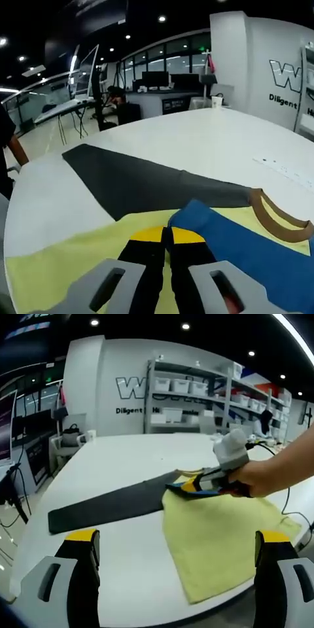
the white table located at <121, 536> camera depth: 25.9 cm
estimated depth of the dark grey template located at <105, 505>: 34.3 cm
the spot at pixel <256, 422> camera range: 174.0 cm
depth separation the spot at pixel <239, 440> to the spot at pixel <158, 400>: 234.2 cm
